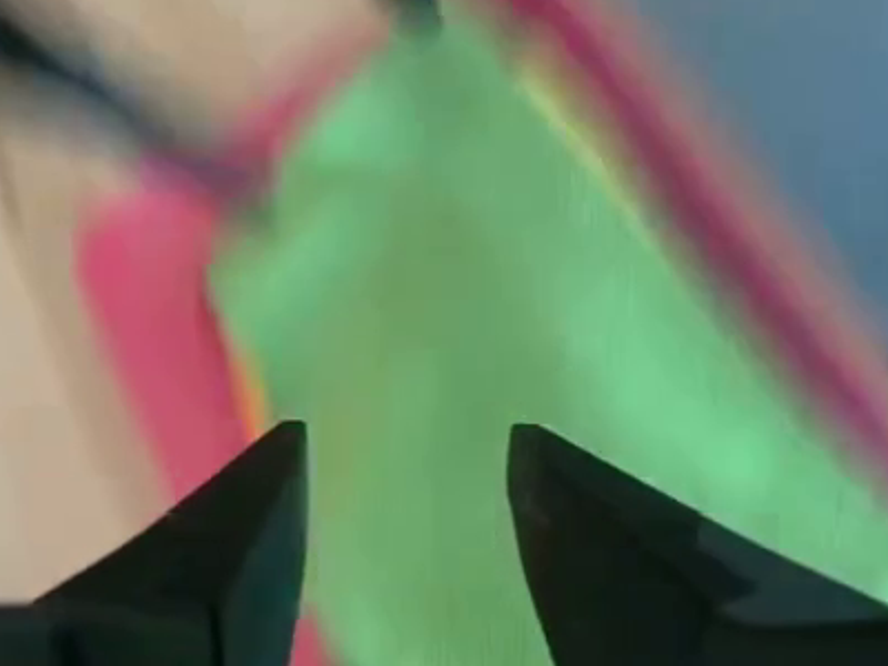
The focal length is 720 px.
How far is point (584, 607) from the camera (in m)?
0.084
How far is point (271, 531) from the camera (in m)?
0.081
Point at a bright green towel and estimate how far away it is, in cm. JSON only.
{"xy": [458, 300], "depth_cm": 20.1}
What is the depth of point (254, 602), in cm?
7.5
